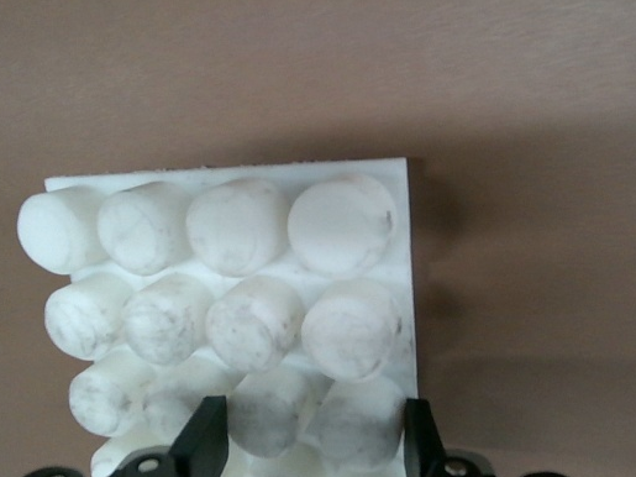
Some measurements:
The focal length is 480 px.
Operator: please estimate depth for the spot at 357,229
Robot: 110 millimetres
Operator: How far does the camera sit from the spot at 548,105?
Robot: 120 millimetres
Operator: For the spot at 569,6 and the spot at 195,188, which is farther from the camera?
Robot: The spot at 195,188
Operator: What is the depth value of the spot at 390,178?
Robot: 119 millimetres
Operator: Work out whether the spot at 132,412 or the spot at 481,36 is the more distant one.
Robot: The spot at 132,412
Operator: Estimate the distance that separates the spot at 390,178 and the spot at 481,36.
Robot: 44 millimetres
